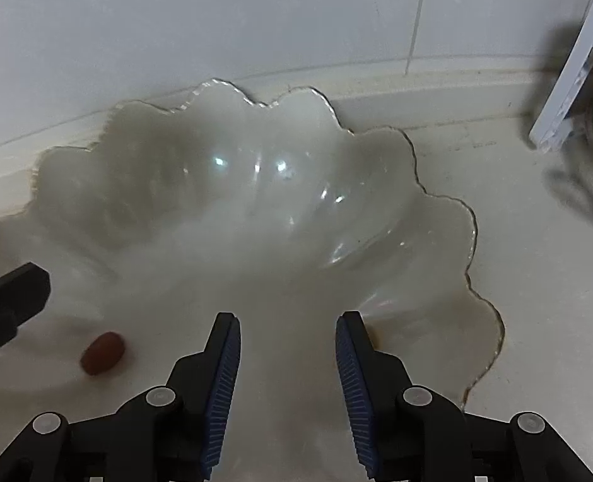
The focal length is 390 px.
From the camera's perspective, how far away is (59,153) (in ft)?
0.698

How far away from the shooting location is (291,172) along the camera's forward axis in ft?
0.810

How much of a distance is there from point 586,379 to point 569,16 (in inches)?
11.94

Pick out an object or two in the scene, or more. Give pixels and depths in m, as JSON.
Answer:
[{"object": "bowl", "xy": [92, 176], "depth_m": 0.229}, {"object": "red fruit", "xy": [102, 352], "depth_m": 0.200}]

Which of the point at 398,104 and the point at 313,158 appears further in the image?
the point at 398,104

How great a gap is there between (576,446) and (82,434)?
27.6 cm

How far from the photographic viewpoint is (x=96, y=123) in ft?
0.818

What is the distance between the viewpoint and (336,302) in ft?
0.748

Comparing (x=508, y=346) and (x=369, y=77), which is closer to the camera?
(x=508, y=346)

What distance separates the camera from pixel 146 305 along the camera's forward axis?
9.06 inches

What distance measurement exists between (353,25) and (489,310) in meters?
0.199

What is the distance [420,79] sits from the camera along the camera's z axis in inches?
11.00

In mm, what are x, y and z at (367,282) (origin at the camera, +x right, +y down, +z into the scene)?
(41, 25, 224)

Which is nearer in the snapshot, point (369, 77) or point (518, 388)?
point (518, 388)

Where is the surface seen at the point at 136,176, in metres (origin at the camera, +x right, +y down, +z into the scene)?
(-0.108, -0.042, 0.244)

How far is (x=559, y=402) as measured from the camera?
0.198 m

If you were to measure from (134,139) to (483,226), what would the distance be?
256 mm

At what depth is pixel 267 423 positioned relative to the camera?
0.196 meters
